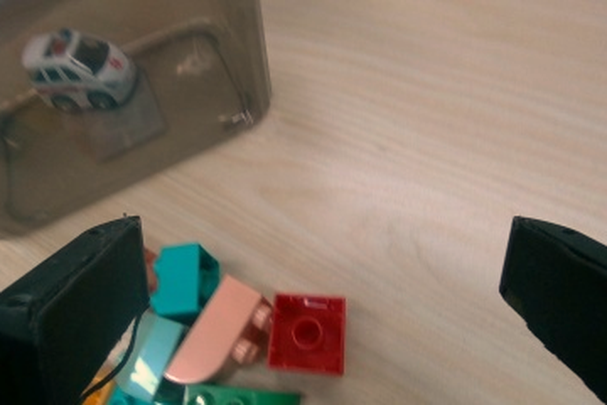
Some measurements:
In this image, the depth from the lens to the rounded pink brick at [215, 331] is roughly fifteen centimetres.
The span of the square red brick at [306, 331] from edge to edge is three centimetres.
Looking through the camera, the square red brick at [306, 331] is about sixteen centimetres away.
